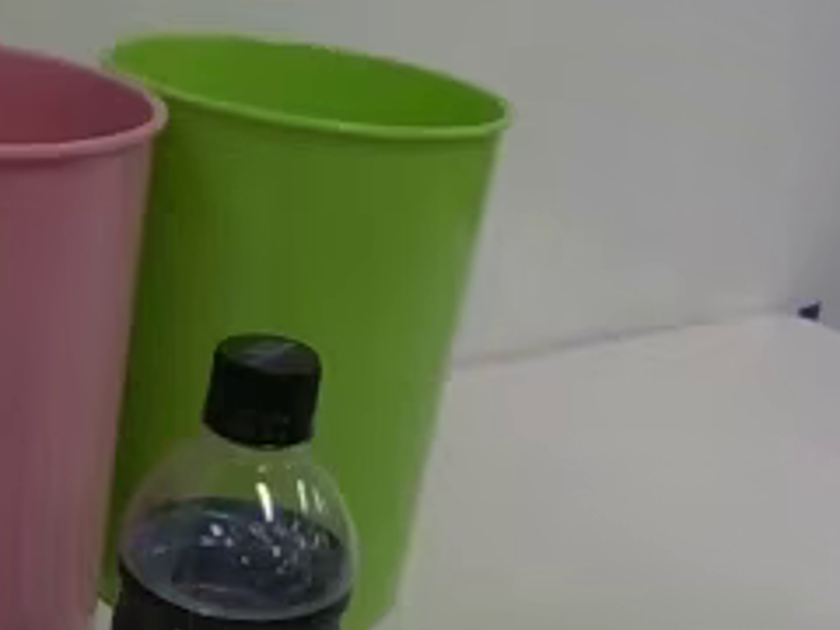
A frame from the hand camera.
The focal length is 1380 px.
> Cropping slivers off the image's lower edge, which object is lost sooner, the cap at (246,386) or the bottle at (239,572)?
The bottle
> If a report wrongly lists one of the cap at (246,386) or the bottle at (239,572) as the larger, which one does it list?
The cap
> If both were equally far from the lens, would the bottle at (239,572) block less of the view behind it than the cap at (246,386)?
No
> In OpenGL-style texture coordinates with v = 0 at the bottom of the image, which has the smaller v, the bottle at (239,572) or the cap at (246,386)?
The bottle
